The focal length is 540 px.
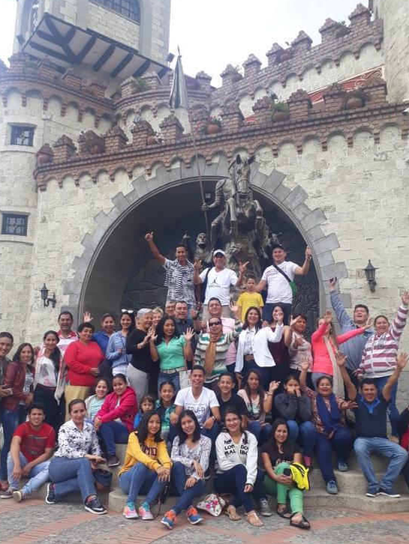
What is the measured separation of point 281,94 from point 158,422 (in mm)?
14603

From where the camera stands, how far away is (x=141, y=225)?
15563mm

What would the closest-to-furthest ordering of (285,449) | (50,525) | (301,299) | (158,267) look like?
(50,525), (285,449), (301,299), (158,267)

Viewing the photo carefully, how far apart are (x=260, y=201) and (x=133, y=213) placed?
11.7ft

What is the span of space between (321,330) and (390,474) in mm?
1906

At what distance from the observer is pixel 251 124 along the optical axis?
13638mm

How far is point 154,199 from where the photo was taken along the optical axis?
14.8 metres

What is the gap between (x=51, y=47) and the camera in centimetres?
2150

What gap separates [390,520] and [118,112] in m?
16.4

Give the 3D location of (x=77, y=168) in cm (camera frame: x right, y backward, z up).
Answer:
(-362, -1564, 294)

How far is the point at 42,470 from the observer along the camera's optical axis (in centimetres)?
636

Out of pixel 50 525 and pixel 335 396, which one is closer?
pixel 50 525

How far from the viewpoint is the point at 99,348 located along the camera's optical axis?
7805 mm

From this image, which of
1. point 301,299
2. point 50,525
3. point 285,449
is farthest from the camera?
point 301,299

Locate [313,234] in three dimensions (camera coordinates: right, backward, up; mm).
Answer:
(2456, -12293, 852)

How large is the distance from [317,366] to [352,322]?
1.76 m

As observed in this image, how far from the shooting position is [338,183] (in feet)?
40.8

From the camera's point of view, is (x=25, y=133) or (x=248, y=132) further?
(x=25, y=133)

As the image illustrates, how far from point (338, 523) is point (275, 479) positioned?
2.47 ft

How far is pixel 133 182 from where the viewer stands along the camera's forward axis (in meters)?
14.9

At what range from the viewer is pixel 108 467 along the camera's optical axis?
657 centimetres

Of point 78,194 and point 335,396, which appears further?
point 78,194

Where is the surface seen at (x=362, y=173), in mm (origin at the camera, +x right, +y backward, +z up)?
(3553, -12265, 2211)
